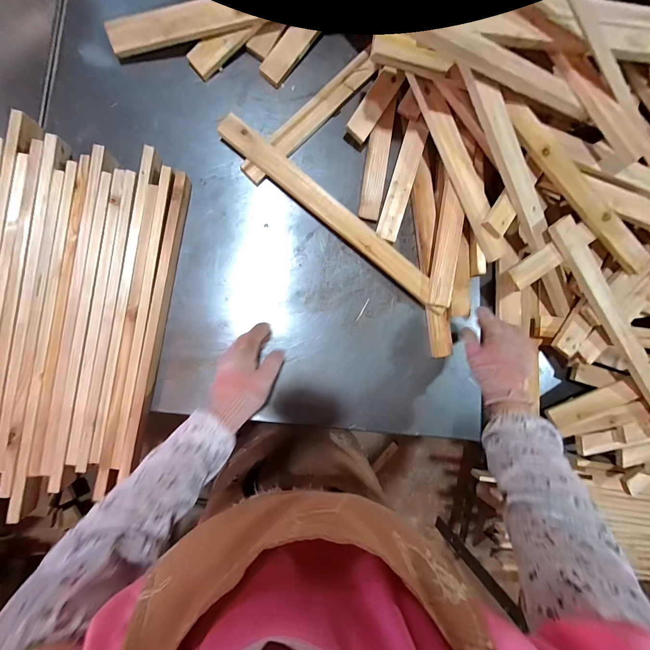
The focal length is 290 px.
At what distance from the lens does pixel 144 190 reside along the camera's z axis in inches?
17.86

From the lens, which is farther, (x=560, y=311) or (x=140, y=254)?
(x=560, y=311)

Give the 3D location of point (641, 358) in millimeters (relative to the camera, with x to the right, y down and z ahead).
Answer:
(557, 60, 518)

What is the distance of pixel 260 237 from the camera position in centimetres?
52.8

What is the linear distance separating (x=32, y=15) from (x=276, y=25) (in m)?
0.370

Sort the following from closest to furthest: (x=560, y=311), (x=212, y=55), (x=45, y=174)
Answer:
(x=45, y=174) → (x=212, y=55) → (x=560, y=311)

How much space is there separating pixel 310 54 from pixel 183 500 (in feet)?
2.373

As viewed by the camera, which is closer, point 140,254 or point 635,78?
point 140,254

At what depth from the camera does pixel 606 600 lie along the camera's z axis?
8.33 inches

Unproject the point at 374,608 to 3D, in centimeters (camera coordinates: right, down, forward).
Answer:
(3.0, 17.0, 17.6)

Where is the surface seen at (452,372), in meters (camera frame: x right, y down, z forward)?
(0.251, 0.093, 0.576)

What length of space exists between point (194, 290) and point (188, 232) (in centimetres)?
9.9

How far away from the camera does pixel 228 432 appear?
40.0cm

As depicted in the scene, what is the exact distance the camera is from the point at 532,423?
40.5 centimetres

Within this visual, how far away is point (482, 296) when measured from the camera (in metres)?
0.591

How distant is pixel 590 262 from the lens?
19.77 inches

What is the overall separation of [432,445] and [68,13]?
1.553 meters

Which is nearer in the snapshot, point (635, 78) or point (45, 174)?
point (45, 174)

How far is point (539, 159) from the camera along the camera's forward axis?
485 millimetres

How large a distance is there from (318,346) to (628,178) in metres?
0.601

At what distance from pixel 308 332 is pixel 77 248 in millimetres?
381

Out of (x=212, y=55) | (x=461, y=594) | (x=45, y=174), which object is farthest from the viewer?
(x=212, y=55)

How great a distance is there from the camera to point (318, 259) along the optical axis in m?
0.539
